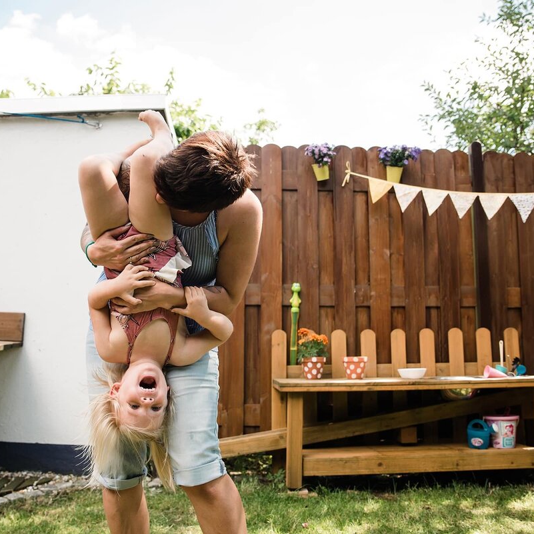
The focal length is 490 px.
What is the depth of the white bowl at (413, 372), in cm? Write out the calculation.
Opposite edges: (398, 373), (426, 372)
Real size: about 18.7 cm
Size in the image = sqrt((426 - 398)^2 + (373 - 372)^2) = 28 px
Distance from the camera = focal length * real size / size in the image = 490 * 18.7 / 28 = 327.2 cm
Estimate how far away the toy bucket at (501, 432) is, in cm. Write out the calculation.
Opposite edges: (483, 418), (519, 418)
Real size: about 23.5 cm
Size in the image = 519 - 483 = 36 px
Distance from the camera = focal length * real size / size in the image = 490 * 23.5 / 36 = 319.9 cm
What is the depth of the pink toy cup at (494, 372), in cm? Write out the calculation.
Opposite edges: (482, 374), (506, 374)
Real size: about 16.0 cm
Size in the image = 506 - 482 = 24 px
Distance from the camera = focal length * real size / size in the image = 490 * 16.0 / 24 = 326.7 cm
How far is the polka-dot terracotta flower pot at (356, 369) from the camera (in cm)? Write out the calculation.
Opposite edges: (342, 361), (367, 361)
Real size: about 16.5 cm
Size in the image = 367 - 342 = 25 px
Distance from the camera = focal length * real size / size in the image = 490 * 16.5 / 25 = 323.4 cm
